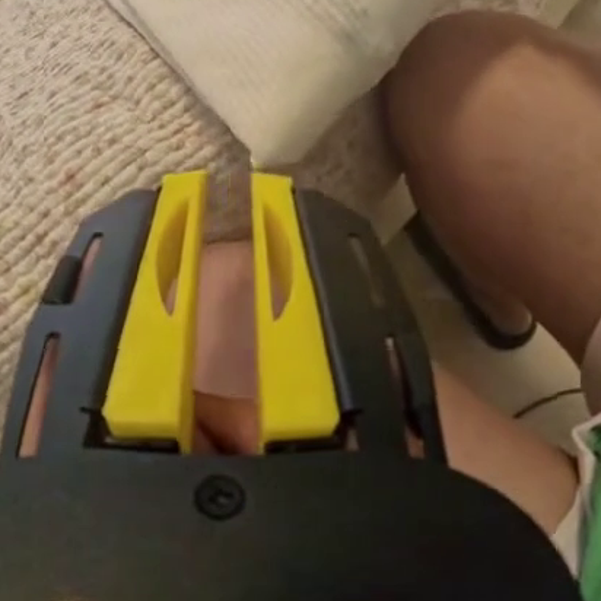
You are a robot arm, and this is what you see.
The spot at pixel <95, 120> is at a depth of 218 mm.
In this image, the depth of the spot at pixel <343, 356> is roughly 79 mm.
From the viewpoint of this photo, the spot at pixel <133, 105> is 219 mm away.
